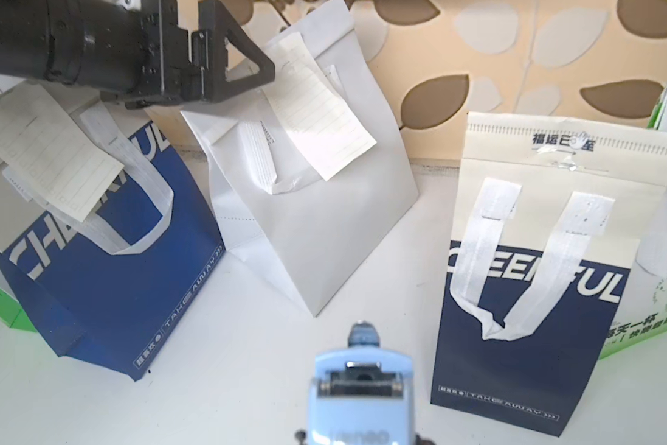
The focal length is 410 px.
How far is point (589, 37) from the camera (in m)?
0.53
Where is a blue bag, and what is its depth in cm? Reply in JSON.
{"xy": [103, 303], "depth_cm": 39.9}
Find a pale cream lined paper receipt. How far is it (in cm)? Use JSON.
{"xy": [326, 131], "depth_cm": 44.8}
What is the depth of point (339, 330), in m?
0.47
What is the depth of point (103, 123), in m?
0.38
